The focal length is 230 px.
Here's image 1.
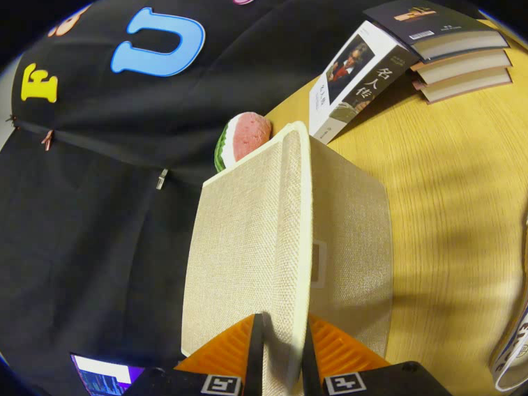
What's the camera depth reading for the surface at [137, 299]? From the viewpoint of this photo, the surface at [137, 299] is 30.7 inches away.
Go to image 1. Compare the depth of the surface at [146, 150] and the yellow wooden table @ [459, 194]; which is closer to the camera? The surface at [146, 150] and the yellow wooden table @ [459, 194] differ in depth, and the closer of them is the yellow wooden table @ [459, 194].
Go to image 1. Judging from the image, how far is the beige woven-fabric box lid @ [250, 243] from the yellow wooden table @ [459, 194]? The Euclidean distance from the beige woven-fabric box lid @ [250, 243] to the yellow wooden table @ [459, 194] measures 9.7 inches.
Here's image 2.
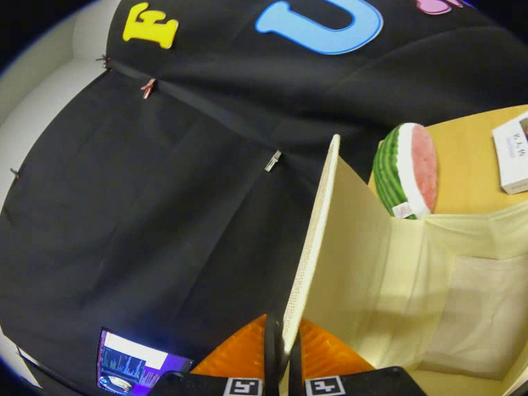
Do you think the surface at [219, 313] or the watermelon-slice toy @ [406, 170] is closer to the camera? Depth-wise, of the surface at [219, 313] and the watermelon-slice toy @ [406, 170], the nearer is the watermelon-slice toy @ [406, 170].
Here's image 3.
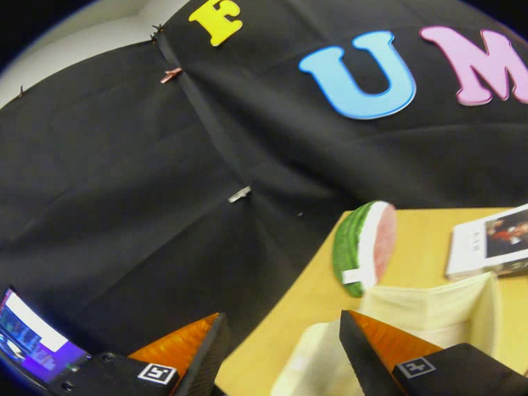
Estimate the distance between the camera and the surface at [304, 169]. From the viewpoint of this photo, the surface at [304, 169] is 34.9 inches away.
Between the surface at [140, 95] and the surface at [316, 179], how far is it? The surface at [316, 179] and the surface at [140, 95] are 33.3 inches apart.
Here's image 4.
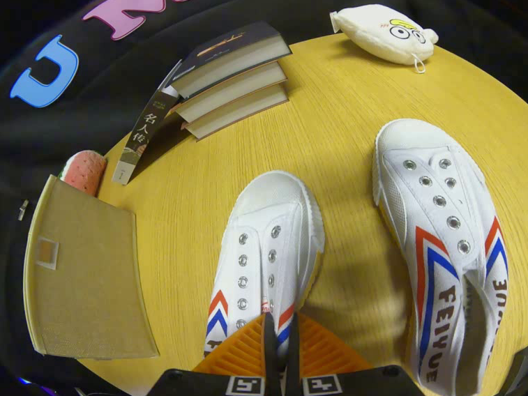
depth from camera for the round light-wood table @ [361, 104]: The round light-wood table @ [361, 104] sits 10.1 inches from the camera.
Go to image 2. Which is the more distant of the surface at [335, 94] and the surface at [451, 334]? Seen from the camera, of the surface at [335, 94] and the surface at [451, 334] the further one is the surface at [335, 94].
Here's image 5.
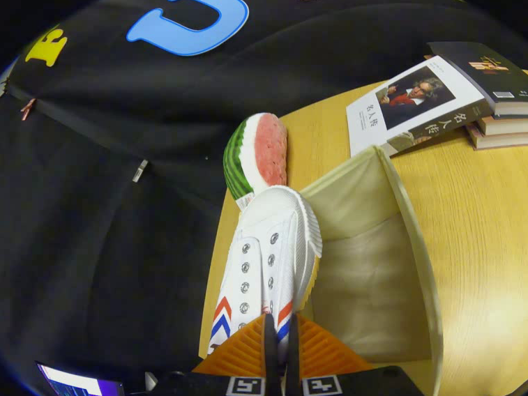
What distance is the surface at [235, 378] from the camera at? Looking through the camera, the surface at [235, 378] is about 2.3 inches away.
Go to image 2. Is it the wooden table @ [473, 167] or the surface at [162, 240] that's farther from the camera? Of the wooden table @ [473, 167] and the surface at [162, 240], the one with the larger depth is the surface at [162, 240].
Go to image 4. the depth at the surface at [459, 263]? Seen from the camera, the surface at [459, 263] lies at a depth of 3.5 inches.
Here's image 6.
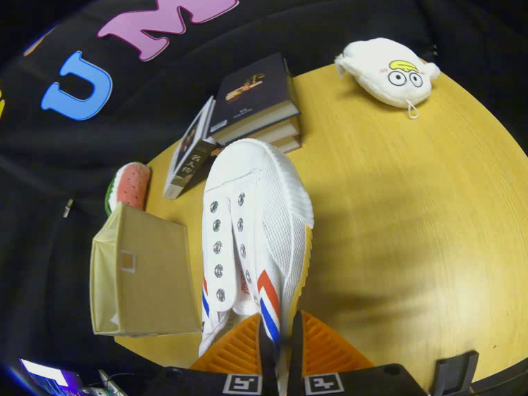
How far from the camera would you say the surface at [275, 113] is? Measured from the camera, the surface at [275, 113] is 14.0 inches away.
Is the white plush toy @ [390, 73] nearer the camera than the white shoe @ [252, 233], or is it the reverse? In the comparison between the white plush toy @ [390, 73] and the white shoe @ [252, 233], the closer to the camera is the white shoe.
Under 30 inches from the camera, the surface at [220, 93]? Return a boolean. True
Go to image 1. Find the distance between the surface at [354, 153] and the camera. The camera sees the surface at [354, 153] at a depth of 14.7 inches.
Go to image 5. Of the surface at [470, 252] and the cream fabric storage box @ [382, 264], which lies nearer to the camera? Between the surface at [470, 252] and the cream fabric storage box @ [382, 264], the one more in the foreground is the surface at [470, 252].
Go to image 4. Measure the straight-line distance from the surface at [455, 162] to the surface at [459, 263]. The 3D distance between the surface at [455, 162] and the surface at [459, 263] comes to 3.5 inches.
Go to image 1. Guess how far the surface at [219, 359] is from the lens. The camera sees the surface at [219, 359] at a depth of 3.1 inches.
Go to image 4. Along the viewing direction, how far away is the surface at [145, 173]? The photo places the surface at [145, 173] at a depth of 16.7 inches.
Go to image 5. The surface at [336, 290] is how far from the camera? Along the camera's viewing axis, the surface at [336, 290] is 13.3 inches out.
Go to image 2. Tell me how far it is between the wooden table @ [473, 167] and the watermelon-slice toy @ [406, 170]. The watermelon-slice toy @ [406, 170] lies at a distance from the wooden table @ [473, 167] of about 7.8 inches.
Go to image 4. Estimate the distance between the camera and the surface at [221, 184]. The surface at [221, 184] is at a depth of 11.4 inches.
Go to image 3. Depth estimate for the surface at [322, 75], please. Measured from the camera, the surface at [322, 75] is 24.3 inches away.
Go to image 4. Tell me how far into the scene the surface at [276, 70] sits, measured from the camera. The camera sees the surface at [276, 70] at a depth of 10.5 inches.
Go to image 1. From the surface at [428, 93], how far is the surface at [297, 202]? The surface at [297, 202] lies at a distance from the surface at [428, 93] of about 11.9 inches.
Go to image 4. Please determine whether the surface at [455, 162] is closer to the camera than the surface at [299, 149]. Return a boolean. True
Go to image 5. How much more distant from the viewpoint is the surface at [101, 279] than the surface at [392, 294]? The distance from the camera to the surface at [101, 279] exceeds that to the surface at [392, 294] by 14.7 inches.
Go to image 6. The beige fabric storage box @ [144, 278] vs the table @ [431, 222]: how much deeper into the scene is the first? With the table @ [431, 222] set to zero depth, the beige fabric storage box @ [144, 278] sits at 3.8 inches.
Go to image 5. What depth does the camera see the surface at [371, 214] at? The surface at [371, 214] has a depth from the camera of 11.6 inches.
